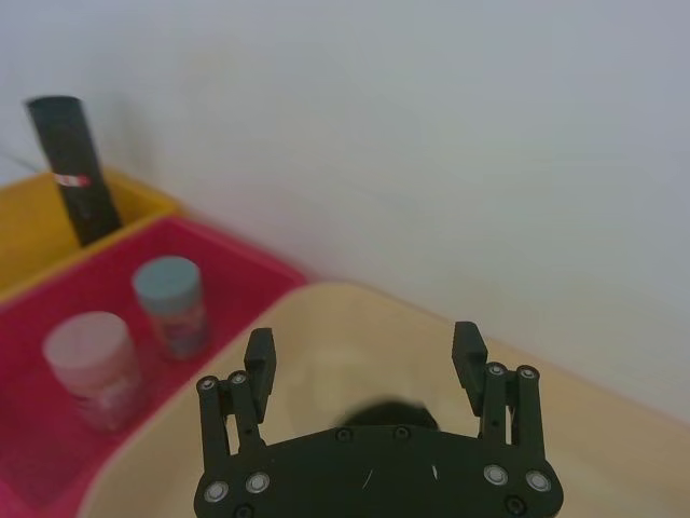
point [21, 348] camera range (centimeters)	33.4
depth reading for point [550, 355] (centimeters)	29.8
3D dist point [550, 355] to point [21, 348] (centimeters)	40.5
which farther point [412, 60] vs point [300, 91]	point [300, 91]
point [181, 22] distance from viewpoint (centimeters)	33.5
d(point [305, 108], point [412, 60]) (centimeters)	9.4
